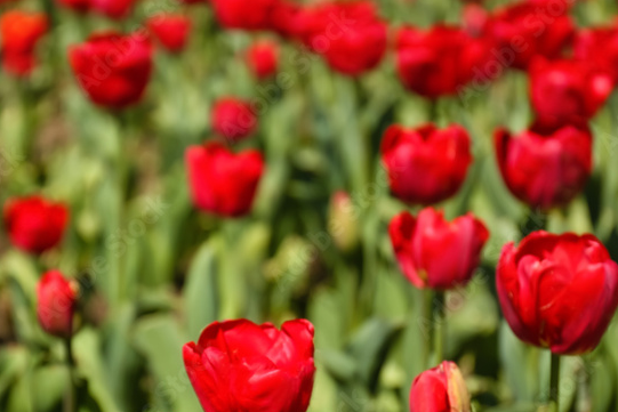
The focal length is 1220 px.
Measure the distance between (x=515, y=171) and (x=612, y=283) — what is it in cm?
67

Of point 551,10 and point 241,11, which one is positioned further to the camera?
point 241,11

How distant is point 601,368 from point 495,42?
88cm

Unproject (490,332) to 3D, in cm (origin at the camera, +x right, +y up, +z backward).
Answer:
(40, -28, -276)

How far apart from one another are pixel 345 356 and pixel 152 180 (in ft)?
6.87

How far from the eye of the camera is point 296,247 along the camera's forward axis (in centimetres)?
350

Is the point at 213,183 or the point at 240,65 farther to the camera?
the point at 240,65

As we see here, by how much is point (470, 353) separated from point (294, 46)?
2116 millimetres

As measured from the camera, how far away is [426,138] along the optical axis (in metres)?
2.30

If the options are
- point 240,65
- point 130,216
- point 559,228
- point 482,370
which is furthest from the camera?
point 240,65

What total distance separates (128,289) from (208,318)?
2.26 feet

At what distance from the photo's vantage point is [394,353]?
9.31 feet

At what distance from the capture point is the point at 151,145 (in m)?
4.83

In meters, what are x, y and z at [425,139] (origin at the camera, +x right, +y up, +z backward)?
(0.22, 0.12, -2.31)

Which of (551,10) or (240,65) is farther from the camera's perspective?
(240,65)

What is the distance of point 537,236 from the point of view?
1591 mm

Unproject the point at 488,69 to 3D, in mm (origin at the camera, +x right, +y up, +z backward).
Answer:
(463, 355, -3246)

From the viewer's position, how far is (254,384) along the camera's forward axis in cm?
137

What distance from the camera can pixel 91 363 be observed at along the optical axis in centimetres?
266

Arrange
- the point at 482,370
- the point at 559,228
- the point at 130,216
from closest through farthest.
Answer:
the point at 559,228
the point at 482,370
the point at 130,216

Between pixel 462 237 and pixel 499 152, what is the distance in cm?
40

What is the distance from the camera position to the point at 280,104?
4.07 metres

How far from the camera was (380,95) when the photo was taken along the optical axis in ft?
13.3
